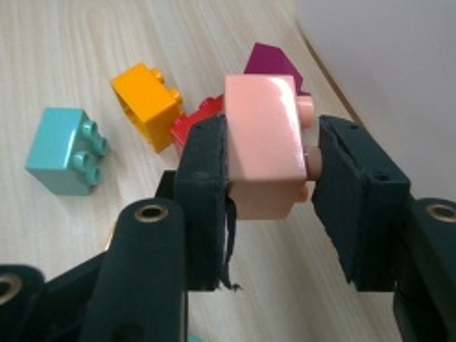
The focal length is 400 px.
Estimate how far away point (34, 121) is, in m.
0.22
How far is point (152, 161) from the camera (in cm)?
20.7
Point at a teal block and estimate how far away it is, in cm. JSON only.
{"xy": [67, 150], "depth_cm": 17.6}
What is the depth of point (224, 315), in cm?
16.9
